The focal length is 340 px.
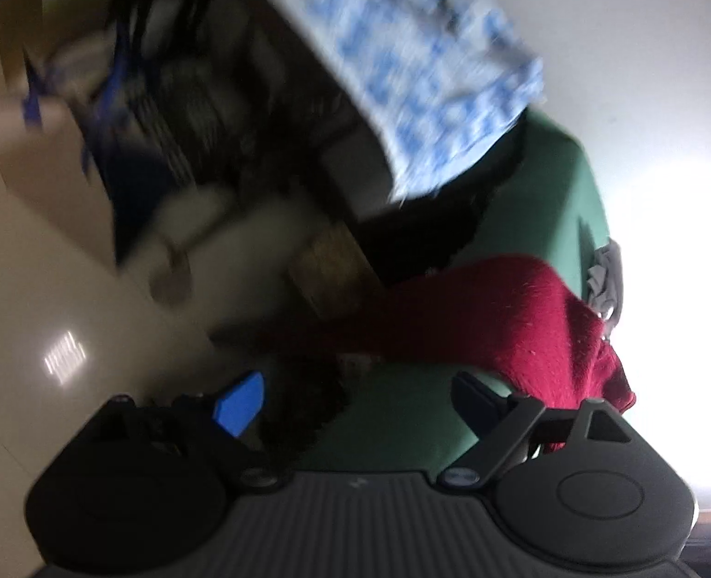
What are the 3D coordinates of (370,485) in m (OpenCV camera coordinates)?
(0.003, 0.038, 0.058)

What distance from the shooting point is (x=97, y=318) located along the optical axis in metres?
0.590

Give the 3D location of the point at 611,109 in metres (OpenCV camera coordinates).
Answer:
(0.420, -0.299, 0.390)

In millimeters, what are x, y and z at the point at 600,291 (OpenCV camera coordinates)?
(293, 2, 336)

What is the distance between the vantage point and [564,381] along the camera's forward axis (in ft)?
0.806

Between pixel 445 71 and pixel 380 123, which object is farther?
pixel 445 71

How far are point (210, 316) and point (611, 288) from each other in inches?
29.97

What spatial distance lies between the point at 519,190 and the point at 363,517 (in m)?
0.415

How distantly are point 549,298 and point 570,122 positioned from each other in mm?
418

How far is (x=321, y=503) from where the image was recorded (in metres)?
0.053

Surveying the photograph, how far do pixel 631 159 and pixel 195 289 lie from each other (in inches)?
36.11

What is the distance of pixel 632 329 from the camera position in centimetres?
60.3

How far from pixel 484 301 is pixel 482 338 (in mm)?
36

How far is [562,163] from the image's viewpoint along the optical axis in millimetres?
406

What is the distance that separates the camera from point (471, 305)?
24.2 cm

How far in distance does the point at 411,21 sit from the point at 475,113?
0.273 feet

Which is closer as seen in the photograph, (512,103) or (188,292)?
(512,103)

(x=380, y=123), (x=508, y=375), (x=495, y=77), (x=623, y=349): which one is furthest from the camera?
(x=623, y=349)

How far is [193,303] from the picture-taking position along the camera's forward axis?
0.718 meters

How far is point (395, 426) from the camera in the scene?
0.189 m

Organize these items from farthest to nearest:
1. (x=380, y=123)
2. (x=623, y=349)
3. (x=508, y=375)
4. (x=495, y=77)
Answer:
(x=623, y=349)
(x=495, y=77)
(x=508, y=375)
(x=380, y=123)

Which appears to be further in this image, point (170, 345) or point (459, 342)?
point (170, 345)

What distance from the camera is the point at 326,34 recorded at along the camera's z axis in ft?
0.462
